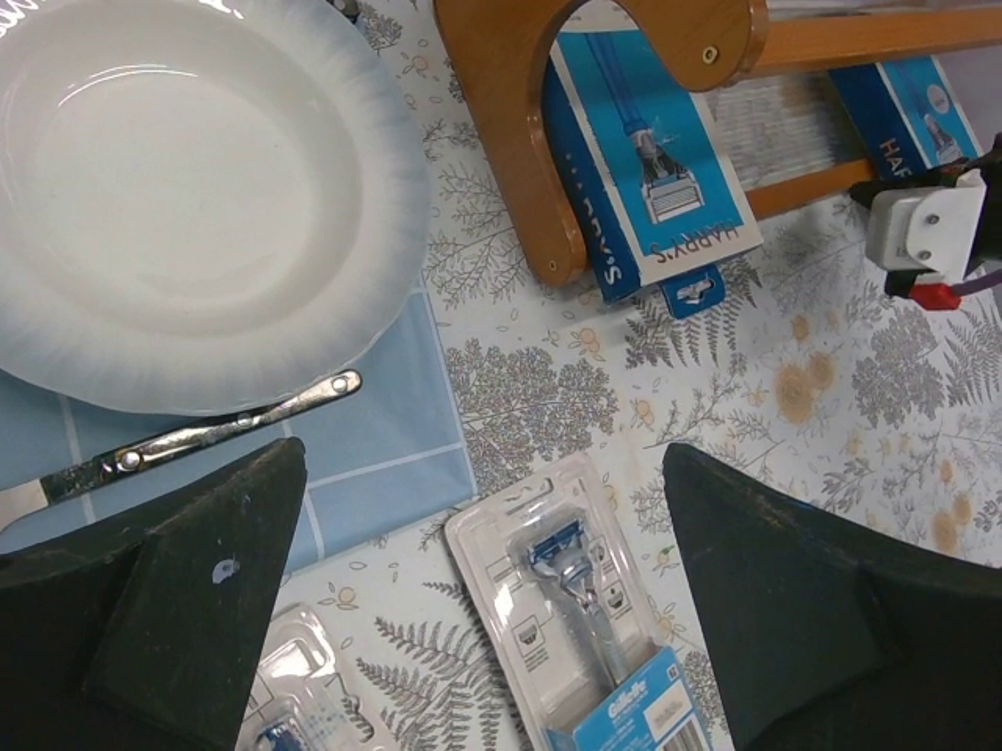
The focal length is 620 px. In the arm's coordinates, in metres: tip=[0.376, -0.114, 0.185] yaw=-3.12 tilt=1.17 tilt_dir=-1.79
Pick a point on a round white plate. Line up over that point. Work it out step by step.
Round white plate: at (216, 202)
Spot straight below the gripper: (324, 487)
Offset right in the image: about -0.058 m
Offset up in the image: about 0.125 m
Image right, in the arm's axes = (cos(yaw), sin(yaw)) = (cos(-3.12), sin(-3.12)) = (-1.000, -0.022)
Image up, in the arm's axes = (-sin(yaw), cos(yaw)) = (0.022, -1.000)
Move = offset right * image right + offset up * image up = -0.058 * (-1.000, -0.022) + 0.125 * (0.022, -1.000) = (0.061, -0.124) m
New position = tip + move = (0.376, -0.114) + (0.061, -0.124) = (0.437, -0.238) m
Distance to move = sqrt(0.061^2 + (-0.124)^2) = 0.138 m
Lined up to begin with (within 0.02 m)? 0.138 >= 0.02, so no
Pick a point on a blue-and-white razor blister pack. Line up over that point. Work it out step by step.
Blue-and-white razor blister pack: at (544, 562)
Spot straight below the gripper: (324, 487)
Offset right in the image: about 0.118 m
Offset up in the image: about -0.037 m
Image right, in the arm's axes = (cos(yaw), sin(yaw)) = (cos(-3.12), sin(-3.12)) = (-1.000, -0.022)
Image up, in the arm's axes = (-sin(yaw), cos(yaw)) = (0.022, -1.000)
Move = offset right * image right + offset up * image up = 0.118 * (-1.000, -0.022) + (-0.037) * (0.022, -1.000) = (-0.119, 0.034) m
New position = tip + move = (0.376, -0.114) + (-0.119, 0.034) = (0.257, -0.080) m
Distance to move = sqrt((-0.119)^2 + 0.034^2) = 0.124 m
Lined up to begin with (within 0.02 m)? 0.124 >= 0.02, so no
